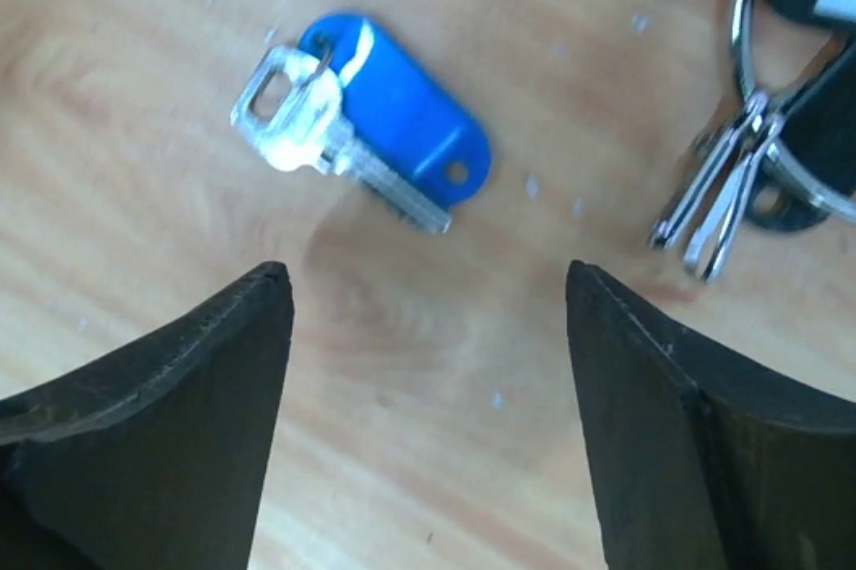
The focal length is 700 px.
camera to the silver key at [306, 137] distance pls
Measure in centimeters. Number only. 15.0
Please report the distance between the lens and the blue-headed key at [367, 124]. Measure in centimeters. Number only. 14.6
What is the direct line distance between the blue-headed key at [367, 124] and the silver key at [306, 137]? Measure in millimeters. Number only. 14
